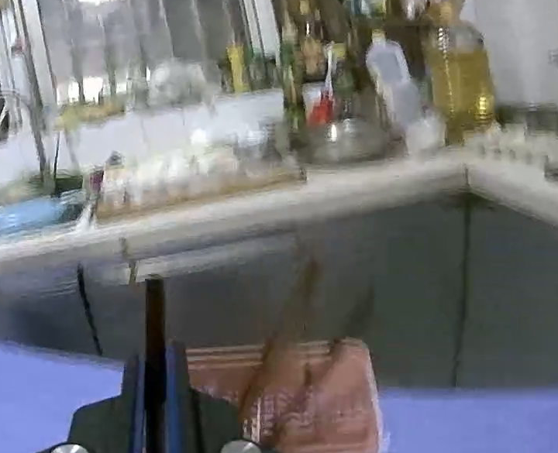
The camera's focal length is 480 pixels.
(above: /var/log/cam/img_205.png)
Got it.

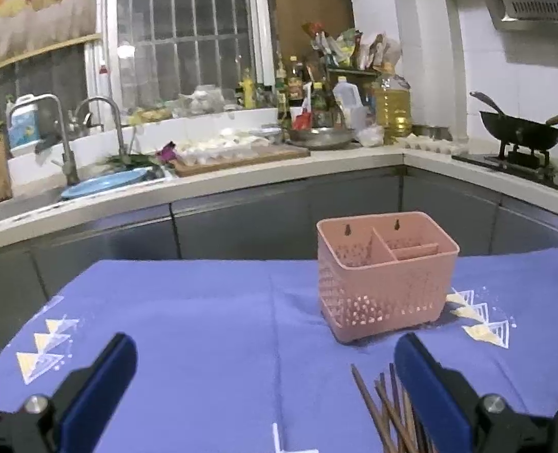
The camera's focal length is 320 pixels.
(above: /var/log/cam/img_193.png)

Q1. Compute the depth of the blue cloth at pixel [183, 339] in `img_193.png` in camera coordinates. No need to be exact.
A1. 357mm

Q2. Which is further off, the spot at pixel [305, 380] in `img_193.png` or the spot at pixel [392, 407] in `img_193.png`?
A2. The spot at pixel [305, 380] in `img_193.png`

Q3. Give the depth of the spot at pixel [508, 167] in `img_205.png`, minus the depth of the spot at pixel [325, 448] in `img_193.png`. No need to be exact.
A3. 622mm

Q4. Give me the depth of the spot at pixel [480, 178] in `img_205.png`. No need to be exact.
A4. 848mm

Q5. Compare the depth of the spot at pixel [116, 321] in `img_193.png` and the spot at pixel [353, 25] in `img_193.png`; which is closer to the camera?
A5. The spot at pixel [116, 321] in `img_193.png`

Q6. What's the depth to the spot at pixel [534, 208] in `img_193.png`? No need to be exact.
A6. 590mm

